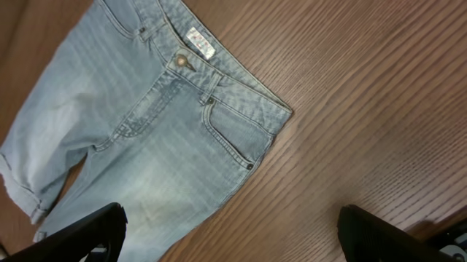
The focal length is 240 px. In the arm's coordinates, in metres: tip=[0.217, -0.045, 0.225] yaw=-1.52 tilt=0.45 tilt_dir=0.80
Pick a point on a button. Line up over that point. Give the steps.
Button: pixel (179, 62)
Where the gripper would land: (287, 138)
Offset right in the image ≈ -0.167 m
Offset up in the image ≈ 0.110 m
Image right, in the arm's axes = (cos(yaw), sin(yaw)) = (cos(-1.52), sin(-1.52)) = (0.051, -0.999)
Image up, in the arm's axes = (-sin(yaw), cos(yaw)) = (0.999, 0.051)
Move = offset right × image right + offset up × image up = -0.167 × (0.051, -0.999) + 0.110 × (0.999, 0.051) = (0.101, 0.172) m
New position = tip + move = (0.217, -0.045) + (0.101, 0.172) = (0.318, 0.127) m
Distance to move = √(0.101² + 0.172²) = 0.199 m
Already lined up (within 0.02 m)? 0.199 ≥ 0.02, so no
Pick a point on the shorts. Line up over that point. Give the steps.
Shorts: pixel (146, 131)
Where the gripper would land: (287, 138)
Offset right in the image ≈ -0.231 m
Offset up in the image ≈ 0.000 m
Image right, in the arm's axes = (cos(yaw), sin(yaw)) = (cos(-1.52), sin(-1.52)) = (0.051, -0.999)
Image up, in the arm's axes = (-sin(yaw), cos(yaw)) = (0.999, 0.051)
Move = offset right × image right + offset up × image up = -0.231 × (0.051, -0.999) + 0.000 × (0.999, 0.051) = (-0.012, 0.231) m
New position = tip + move = (0.217, -0.045) + (-0.012, 0.231) = (0.205, 0.186) m
Distance to move = √((-0.012)² + 0.231²) = 0.231 m
Already lined up (within 0.02 m)? 0.231 ≥ 0.02, so no
